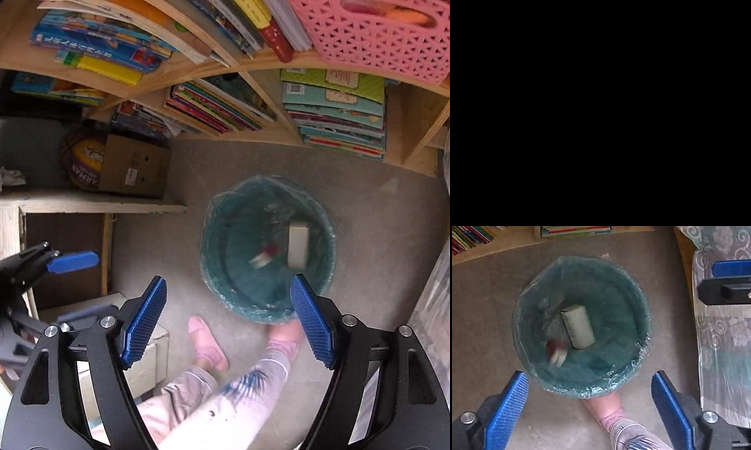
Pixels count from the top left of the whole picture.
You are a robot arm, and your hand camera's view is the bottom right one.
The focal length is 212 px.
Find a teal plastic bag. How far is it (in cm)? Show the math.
Position in the image: (640, 323)
Endpoints: (581, 256), (581, 399)
Apparent span = 399 - 256 = 143 px
Physical span ≈ 24.1 cm
Depth = focal length × physical span / apparent span = 212 × 24.1 / 143 = 35.7 cm
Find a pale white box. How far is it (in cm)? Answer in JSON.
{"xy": [578, 326], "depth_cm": 50.2}
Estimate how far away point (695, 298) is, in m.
0.526
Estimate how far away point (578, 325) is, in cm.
50.2
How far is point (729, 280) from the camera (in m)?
0.111
